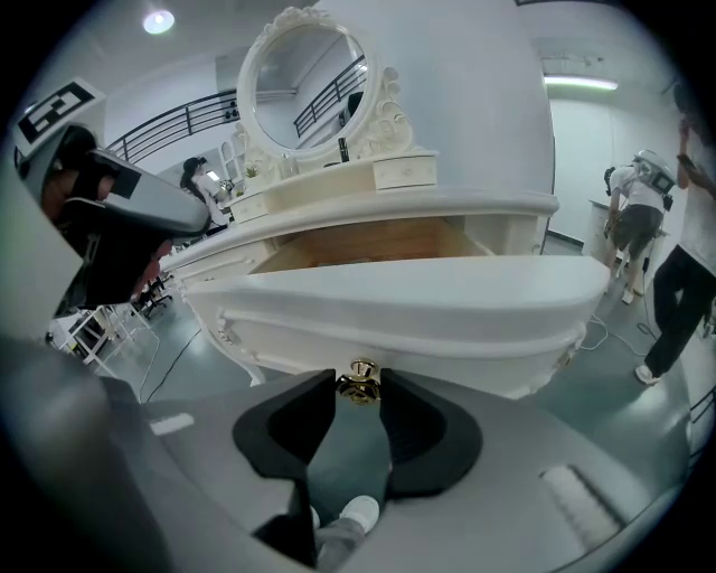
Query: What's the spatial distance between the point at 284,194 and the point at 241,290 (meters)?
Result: 0.534 m
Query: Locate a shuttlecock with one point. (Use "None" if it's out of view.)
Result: None
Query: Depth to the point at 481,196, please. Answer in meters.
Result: 0.158 m
